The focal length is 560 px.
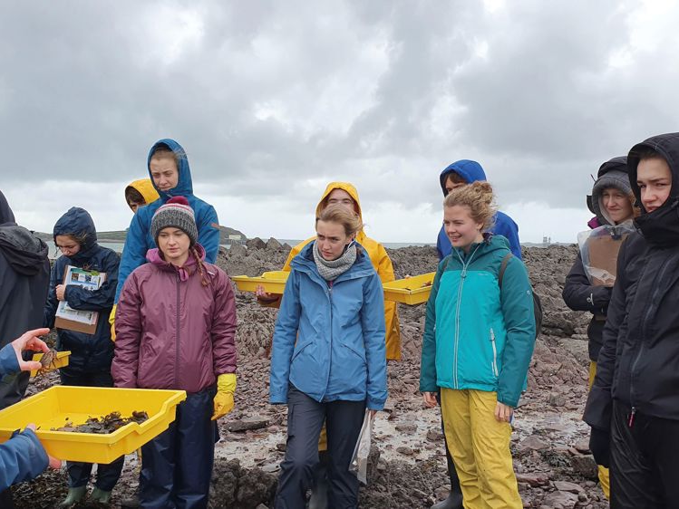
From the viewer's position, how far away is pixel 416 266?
56.6ft

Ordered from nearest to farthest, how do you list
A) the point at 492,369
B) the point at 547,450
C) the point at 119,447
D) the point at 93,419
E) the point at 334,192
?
1. the point at 119,447
2. the point at 93,419
3. the point at 492,369
4. the point at 334,192
5. the point at 547,450

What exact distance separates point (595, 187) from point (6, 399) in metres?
3.91

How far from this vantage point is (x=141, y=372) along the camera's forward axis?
3419 mm

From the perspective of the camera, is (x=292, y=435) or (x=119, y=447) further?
(x=292, y=435)

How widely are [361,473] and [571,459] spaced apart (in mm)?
2299

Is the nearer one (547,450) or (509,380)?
(509,380)

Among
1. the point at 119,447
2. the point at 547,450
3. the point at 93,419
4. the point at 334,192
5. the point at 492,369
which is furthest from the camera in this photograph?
the point at 547,450

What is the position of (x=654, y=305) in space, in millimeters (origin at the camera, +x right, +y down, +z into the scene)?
(1387, 225, 2479)

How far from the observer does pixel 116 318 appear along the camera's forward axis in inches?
137

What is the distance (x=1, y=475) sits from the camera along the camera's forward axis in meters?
1.81

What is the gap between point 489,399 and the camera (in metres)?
3.25

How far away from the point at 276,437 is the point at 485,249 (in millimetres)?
3155

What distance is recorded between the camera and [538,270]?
17238mm

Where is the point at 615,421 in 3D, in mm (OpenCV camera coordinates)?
(1316, 796, 2681)

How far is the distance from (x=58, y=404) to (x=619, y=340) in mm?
2842

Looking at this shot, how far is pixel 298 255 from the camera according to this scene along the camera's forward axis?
3657 mm

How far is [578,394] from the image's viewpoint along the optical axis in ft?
25.1

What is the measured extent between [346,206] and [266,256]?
11498 millimetres

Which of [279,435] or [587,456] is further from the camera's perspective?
[279,435]

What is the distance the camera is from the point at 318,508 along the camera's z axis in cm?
375

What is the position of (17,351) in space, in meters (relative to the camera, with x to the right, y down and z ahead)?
(-1.40, 0.42, 2.44)

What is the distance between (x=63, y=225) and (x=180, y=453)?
196cm
